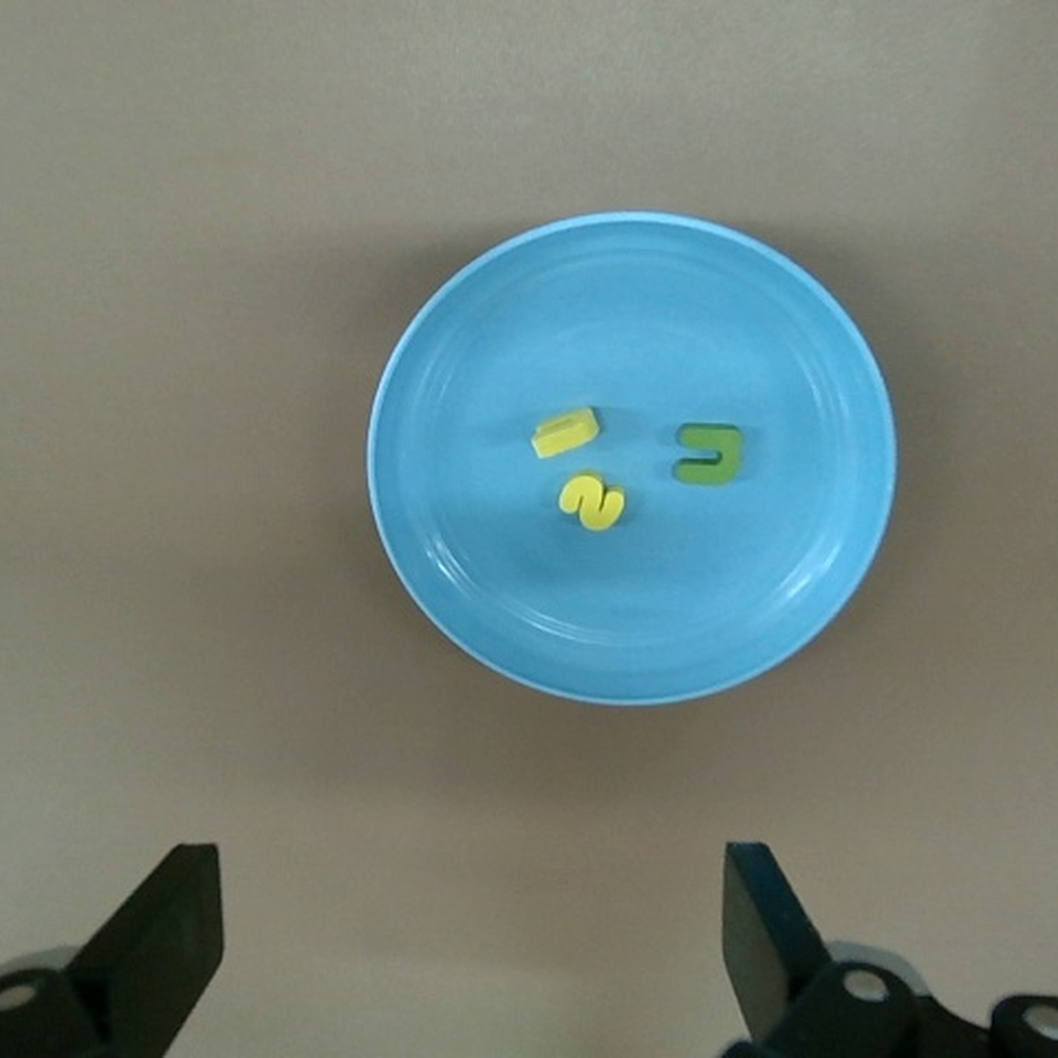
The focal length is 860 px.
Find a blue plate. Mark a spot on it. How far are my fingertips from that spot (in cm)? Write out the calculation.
Where the fingertips would meet: at (475, 861), depth ≈ 16.4 cm
Blue plate: at (662, 320), depth ≈ 31.4 cm
Forward = object depth − fingertip depth = 31.4 − 16.4 = 15.0 cm
Right of the fingertips ≈ 5.9 cm
Down from the fingertips ≈ -14.2 cm
Straight-line distance = √(forward² + right² + down²) = √(15.0² + 5.9² + (-14.2)²) = 21.5 cm
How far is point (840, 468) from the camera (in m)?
0.32
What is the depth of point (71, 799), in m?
0.45
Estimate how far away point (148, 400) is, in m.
0.35
